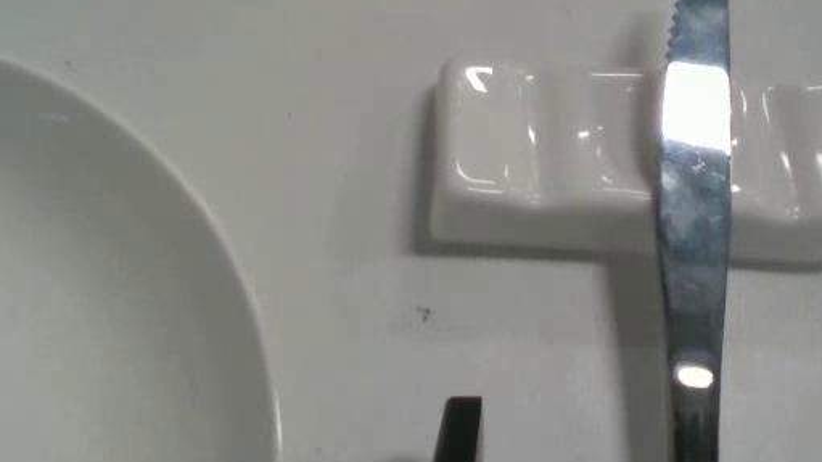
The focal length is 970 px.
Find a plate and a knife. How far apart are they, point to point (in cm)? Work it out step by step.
Plate: at (137, 429), depth ≈ 21.1 cm
Knife: at (692, 210), depth ≈ 23.1 cm
Offset across the image ≈ 13.3 cm
Depth offset = 23.1 − 21.1 = 2.0 cm
Straight-line distance = √(offset across the image² + depth offset²) = √(13.3² + 2.0²) = 13.4 cm
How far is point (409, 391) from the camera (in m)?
0.228
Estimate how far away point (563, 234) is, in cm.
23.9
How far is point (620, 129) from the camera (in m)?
0.238
